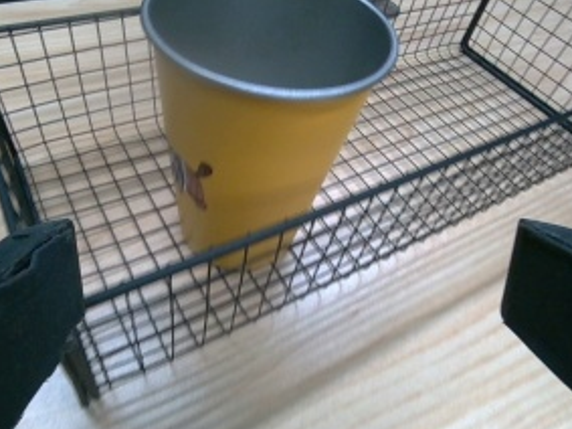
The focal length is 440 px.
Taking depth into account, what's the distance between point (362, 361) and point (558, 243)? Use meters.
0.137m.
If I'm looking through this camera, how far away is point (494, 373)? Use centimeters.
20.9cm.
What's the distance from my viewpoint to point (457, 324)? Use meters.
0.221m.
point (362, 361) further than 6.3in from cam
Yes.
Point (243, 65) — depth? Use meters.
0.195m.
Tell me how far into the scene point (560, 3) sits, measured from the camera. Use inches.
19.6in.
